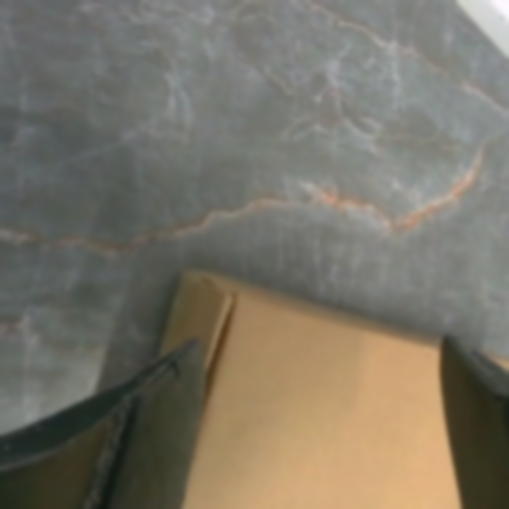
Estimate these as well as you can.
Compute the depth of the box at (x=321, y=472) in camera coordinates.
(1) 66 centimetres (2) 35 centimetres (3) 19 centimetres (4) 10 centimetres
3
